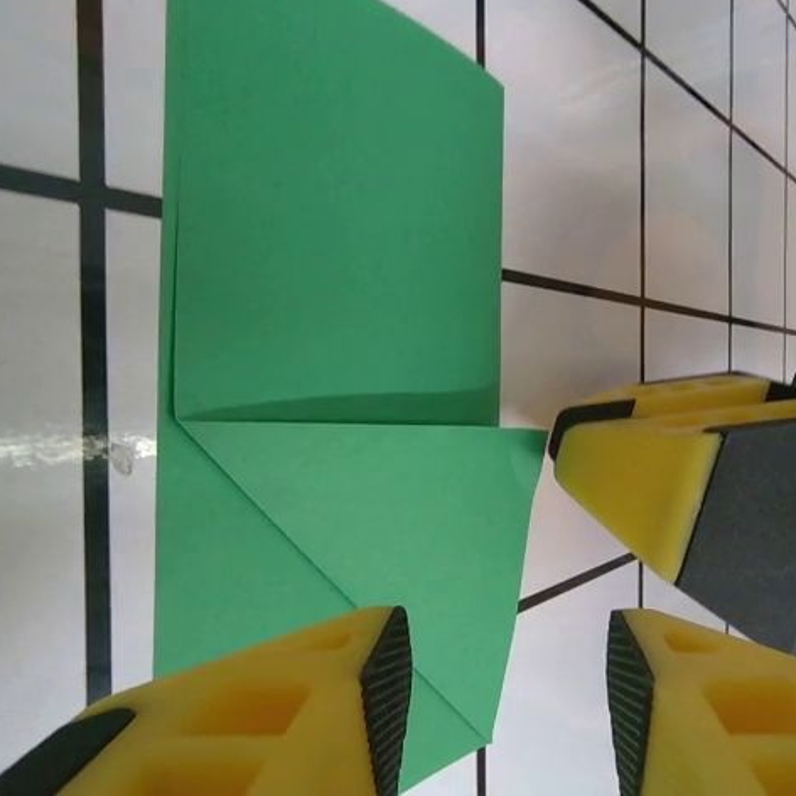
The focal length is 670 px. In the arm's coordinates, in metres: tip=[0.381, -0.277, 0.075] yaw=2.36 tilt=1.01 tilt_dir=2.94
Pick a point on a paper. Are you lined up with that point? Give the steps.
Paper: at (339, 474)
Where the gripper would land if it went straight down: (248, 570)
Error right in the image ≈ 0.022 m
Error up in the image ≈ 0.018 m
Image right, in the arm's axes = (cos(yaw), sin(yaw)) = (cos(2.36), sin(2.36)) = (-0.710, 0.704)
Image up, in the arm's axes = (-sin(yaw), cos(yaw)) = (-0.704, -0.710)
Move = error right × image right + error up × image up = 0.022 × (-0.710, 0.704) + 0.018 × (-0.704, -0.710) = (-0.028, 0.003) m
New position = tip + move = (0.381, -0.277) + (-0.028, 0.003) = (0.353, -0.274) m
Length of the move = √((-0.028)² + 0.003²) = 0.028 m
Lined up (within 0.02 m)? 0.028 ≥ 0.02, so no
